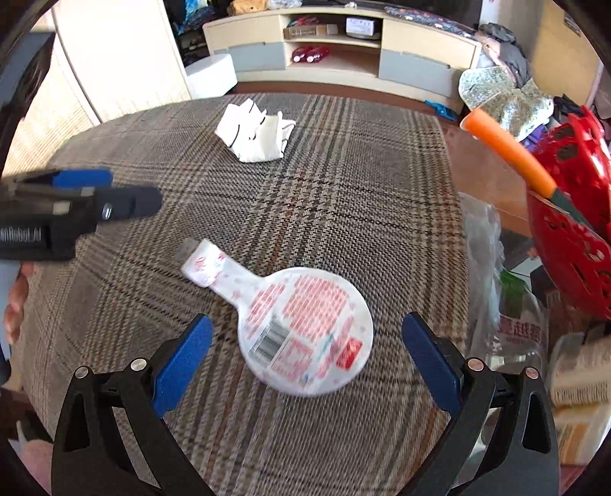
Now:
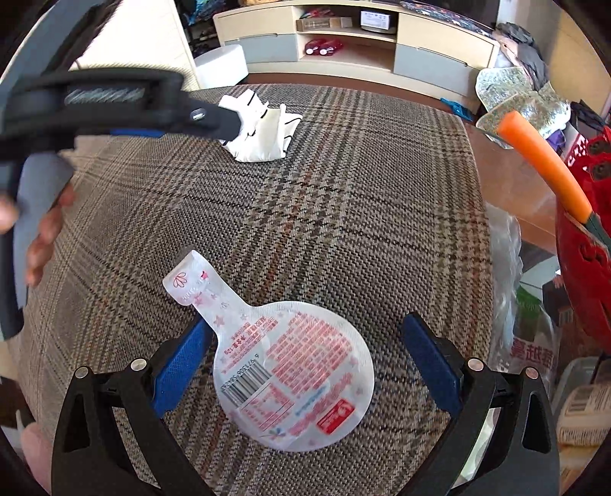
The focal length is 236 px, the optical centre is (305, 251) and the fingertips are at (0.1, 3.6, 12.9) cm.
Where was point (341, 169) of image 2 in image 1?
[331, 165]
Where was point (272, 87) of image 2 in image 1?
[267, 96]
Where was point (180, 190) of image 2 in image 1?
[190, 188]
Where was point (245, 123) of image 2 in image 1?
[246, 129]
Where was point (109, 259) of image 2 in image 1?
[123, 250]
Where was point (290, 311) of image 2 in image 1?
[294, 275]
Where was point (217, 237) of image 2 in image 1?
[227, 225]
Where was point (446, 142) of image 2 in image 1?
[423, 140]
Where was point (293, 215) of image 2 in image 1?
[292, 204]
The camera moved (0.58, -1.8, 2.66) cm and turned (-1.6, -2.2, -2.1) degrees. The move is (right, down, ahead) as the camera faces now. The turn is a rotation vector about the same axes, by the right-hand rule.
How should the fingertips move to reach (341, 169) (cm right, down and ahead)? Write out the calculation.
Same point in image 1: (331, 165)
Lens distortion: too large to triangulate
Depth by eye ≈ 16.2 cm
Right of the camera ≈ 2.6 cm
Down from the camera ≈ -5.9 cm
From the fingertips = (right, down, depth) - fingertips = (2.6, -5.9, 16.2) - (0.1, 3.6, 12.9) = (2.5, -9.5, 3.3) cm
Between the fingers? no
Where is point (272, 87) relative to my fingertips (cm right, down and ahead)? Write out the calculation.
Same point in image 1: (267, 96)
Lens distortion: too large to triangulate
Depth by eye ≈ 23.4 cm
Right of the camera ≈ -3.9 cm
Down from the camera ≈ -20.0 cm
From the fingertips = (right, down, depth) - fingertips = (-3.9, -20.0, 23.4) - (0.1, 3.6, 12.9) = (-4.0, -23.6, 10.5) cm
Between the fingers? no
